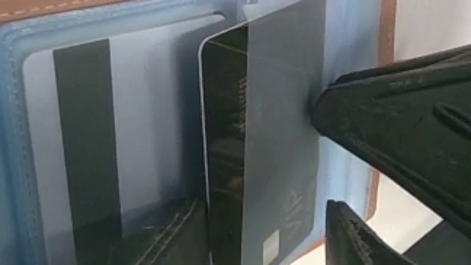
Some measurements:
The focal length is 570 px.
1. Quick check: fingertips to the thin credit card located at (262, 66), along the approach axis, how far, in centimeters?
2.7
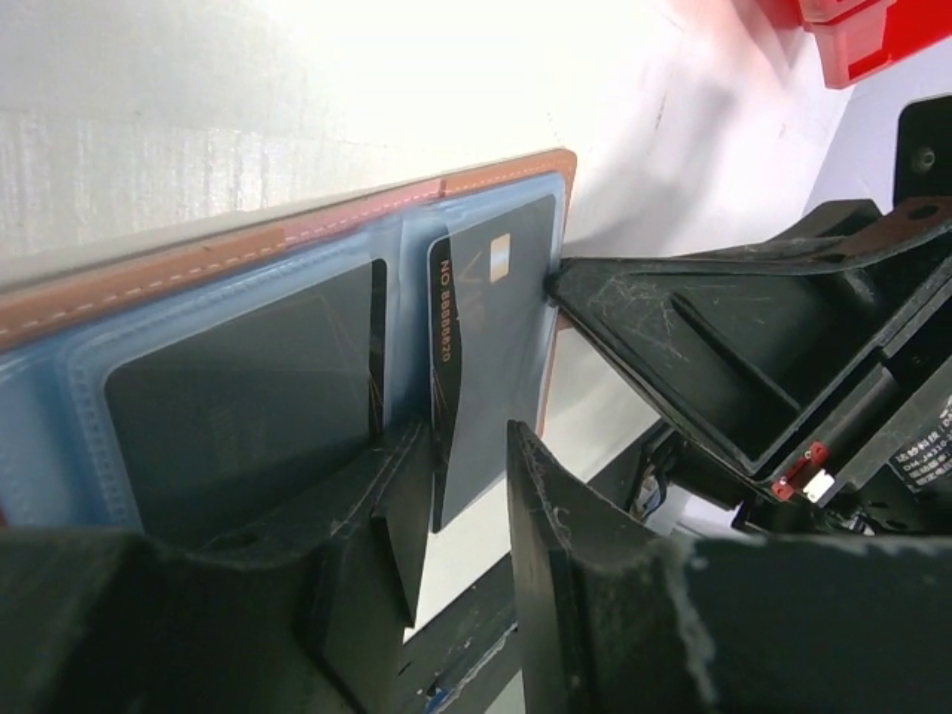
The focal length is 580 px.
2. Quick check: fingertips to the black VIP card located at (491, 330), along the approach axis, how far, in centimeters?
2.4
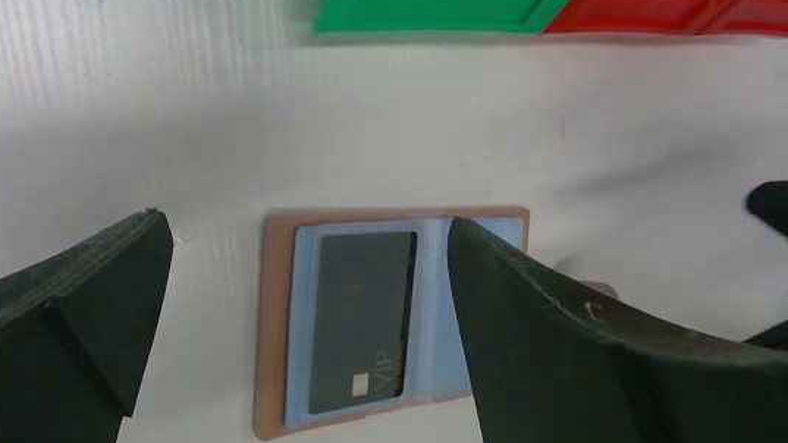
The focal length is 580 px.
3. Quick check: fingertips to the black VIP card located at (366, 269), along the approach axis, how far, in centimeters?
5.2
